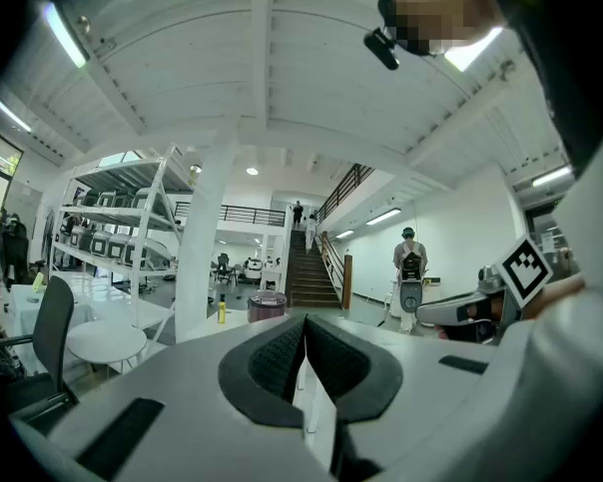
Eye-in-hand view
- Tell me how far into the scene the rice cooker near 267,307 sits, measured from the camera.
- 81 centimetres
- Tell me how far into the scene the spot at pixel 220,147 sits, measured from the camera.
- 135 centimetres
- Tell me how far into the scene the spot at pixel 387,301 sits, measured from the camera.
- 308 centimetres
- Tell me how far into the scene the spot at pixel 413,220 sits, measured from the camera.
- 298 centimetres
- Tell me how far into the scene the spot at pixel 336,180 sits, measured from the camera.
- 820 centimetres
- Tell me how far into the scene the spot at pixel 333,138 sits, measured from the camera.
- 163 centimetres
